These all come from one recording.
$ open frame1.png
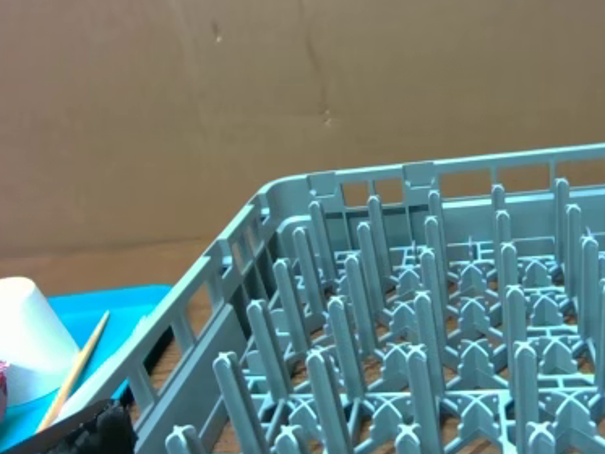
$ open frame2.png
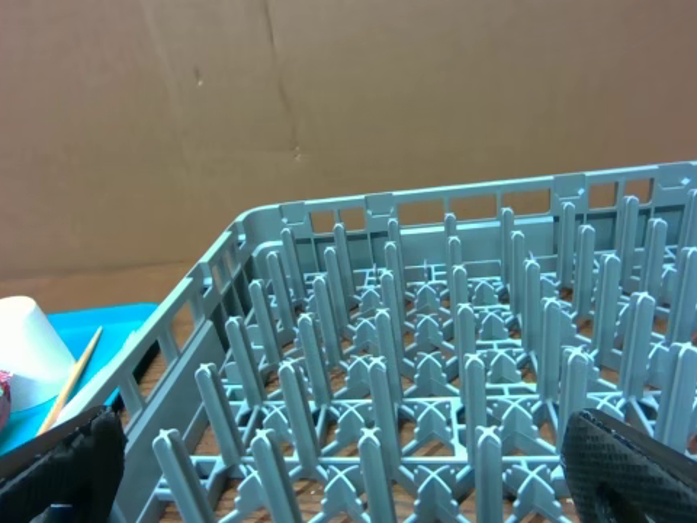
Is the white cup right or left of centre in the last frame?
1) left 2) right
1
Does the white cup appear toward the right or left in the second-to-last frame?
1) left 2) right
1
